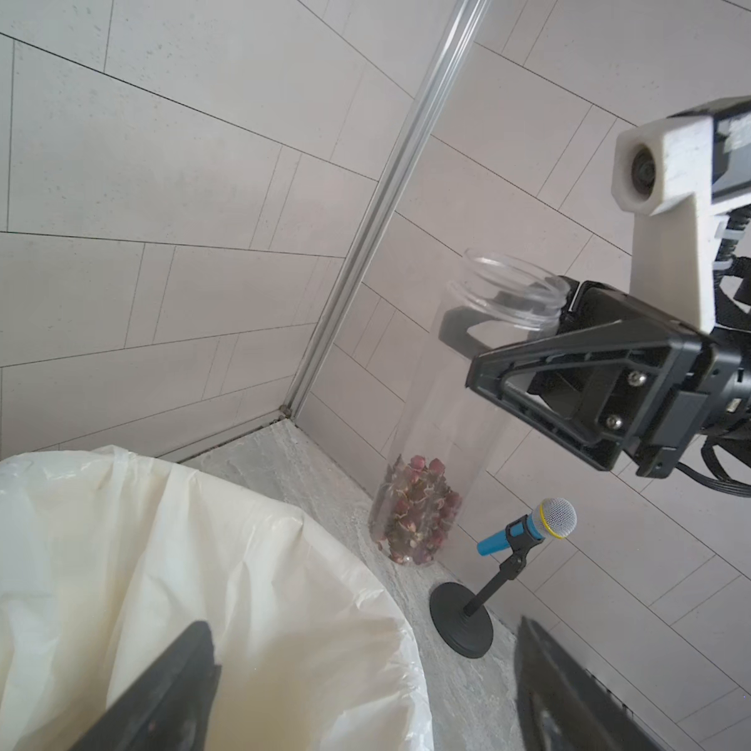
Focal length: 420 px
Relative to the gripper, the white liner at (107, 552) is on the left.
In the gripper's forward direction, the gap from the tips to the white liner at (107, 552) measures 14.1 cm.
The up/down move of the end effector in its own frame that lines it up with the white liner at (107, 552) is 12.4 cm down.
